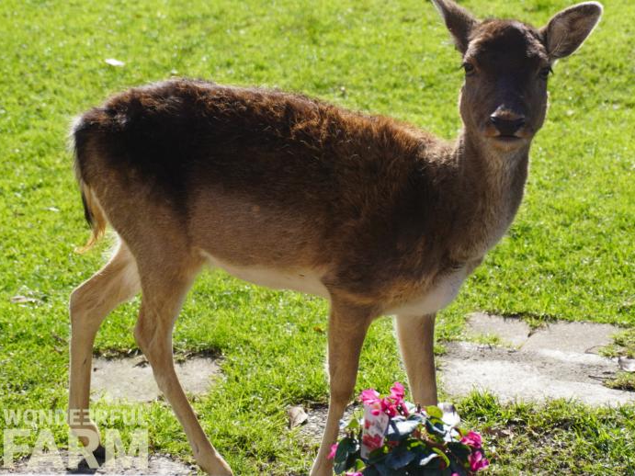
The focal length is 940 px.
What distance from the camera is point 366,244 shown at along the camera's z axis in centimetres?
484

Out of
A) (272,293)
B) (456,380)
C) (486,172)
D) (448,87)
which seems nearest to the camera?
(486,172)

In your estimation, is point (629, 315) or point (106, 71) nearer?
point (629, 315)

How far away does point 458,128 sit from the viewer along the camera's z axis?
9446 millimetres

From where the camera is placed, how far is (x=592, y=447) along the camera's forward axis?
5.11 metres

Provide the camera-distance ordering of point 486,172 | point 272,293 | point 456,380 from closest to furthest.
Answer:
point 486,172, point 456,380, point 272,293

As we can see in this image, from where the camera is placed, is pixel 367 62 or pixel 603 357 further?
pixel 367 62

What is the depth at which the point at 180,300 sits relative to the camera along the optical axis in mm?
5117

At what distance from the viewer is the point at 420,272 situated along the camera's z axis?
189 inches

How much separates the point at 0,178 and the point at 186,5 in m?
4.76

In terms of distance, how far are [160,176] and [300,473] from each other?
176 cm

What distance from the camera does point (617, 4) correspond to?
39.2 feet

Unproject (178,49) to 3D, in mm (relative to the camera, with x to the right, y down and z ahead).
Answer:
(-1691, -2302, 11413)

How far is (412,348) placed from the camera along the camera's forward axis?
5.30m

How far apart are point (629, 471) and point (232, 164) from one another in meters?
2.66

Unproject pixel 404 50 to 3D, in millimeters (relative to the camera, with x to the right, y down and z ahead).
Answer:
(1047, -2255, 11235)

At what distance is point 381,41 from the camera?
11461 millimetres

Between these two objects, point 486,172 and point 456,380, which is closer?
point 486,172

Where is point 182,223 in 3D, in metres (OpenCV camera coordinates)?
(-0.73, -0.08, 5.06)

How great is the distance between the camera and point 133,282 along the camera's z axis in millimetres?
5503

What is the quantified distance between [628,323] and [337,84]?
16.9 feet

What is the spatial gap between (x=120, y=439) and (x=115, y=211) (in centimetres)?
129

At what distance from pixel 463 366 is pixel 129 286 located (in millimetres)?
2188
